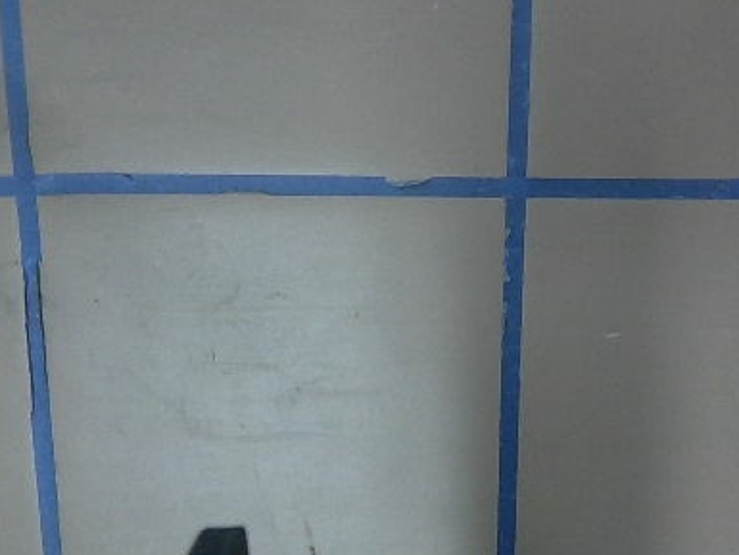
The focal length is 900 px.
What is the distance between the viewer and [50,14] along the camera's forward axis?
0.446 m

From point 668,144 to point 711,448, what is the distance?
15.8cm

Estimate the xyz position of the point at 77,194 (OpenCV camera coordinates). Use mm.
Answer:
(-142, -40, 457)

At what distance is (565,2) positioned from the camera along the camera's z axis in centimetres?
42.5

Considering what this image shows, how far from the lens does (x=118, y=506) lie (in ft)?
1.570

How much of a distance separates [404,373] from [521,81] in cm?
15.5

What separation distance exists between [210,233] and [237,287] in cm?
2.9

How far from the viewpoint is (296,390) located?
0.462 m

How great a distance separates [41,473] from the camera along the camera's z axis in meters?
0.479

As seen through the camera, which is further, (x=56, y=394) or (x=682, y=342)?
(x=56, y=394)

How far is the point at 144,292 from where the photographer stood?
0.461 meters

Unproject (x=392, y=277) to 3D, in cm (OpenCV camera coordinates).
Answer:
(1.2, 0.0, 45.0)

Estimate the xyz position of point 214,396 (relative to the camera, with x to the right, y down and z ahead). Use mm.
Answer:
(-79, 61, 466)

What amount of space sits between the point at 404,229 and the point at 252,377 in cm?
10.8

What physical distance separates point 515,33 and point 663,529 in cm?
26.5

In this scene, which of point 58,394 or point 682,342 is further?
point 58,394

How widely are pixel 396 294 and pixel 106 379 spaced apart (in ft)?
0.505

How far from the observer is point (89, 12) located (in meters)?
0.444

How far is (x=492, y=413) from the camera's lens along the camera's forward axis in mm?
456

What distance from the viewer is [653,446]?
0.452 m
